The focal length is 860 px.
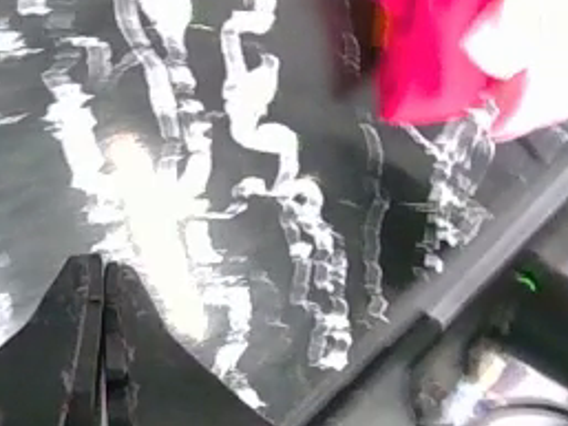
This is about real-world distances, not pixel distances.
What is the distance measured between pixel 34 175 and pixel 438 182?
260mm

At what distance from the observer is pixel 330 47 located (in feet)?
1.15

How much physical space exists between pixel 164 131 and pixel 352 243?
0.16m

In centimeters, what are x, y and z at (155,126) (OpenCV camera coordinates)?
(-4.4, -3.0, 29.5)

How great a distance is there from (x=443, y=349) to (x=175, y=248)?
27.1cm

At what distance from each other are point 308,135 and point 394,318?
0.17 meters

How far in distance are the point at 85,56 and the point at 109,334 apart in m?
0.17

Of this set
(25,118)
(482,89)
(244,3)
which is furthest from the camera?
(482,89)

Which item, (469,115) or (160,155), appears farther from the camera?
(469,115)

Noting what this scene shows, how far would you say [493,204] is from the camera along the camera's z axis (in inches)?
21.14

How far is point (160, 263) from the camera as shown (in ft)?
1.08

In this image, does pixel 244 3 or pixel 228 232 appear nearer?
pixel 244 3

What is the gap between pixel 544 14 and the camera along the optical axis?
13.58 inches

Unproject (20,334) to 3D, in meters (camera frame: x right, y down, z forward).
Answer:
(-0.032, 0.015, 0.102)

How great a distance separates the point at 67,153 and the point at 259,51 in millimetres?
88

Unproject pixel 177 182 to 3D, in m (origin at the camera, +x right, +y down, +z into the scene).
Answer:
(-0.039, -0.011, 0.317)

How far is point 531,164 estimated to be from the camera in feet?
1.81

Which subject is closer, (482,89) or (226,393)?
(226,393)

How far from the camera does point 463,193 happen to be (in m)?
0.50

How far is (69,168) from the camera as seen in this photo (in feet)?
0.90

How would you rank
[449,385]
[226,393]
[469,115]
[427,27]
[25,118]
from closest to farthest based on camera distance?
1. [226,393]
2. [25,118]
3. [427,27]
4. [469,115]
5. [449,385]

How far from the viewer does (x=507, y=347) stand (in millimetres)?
591

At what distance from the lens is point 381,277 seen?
18.47 inches
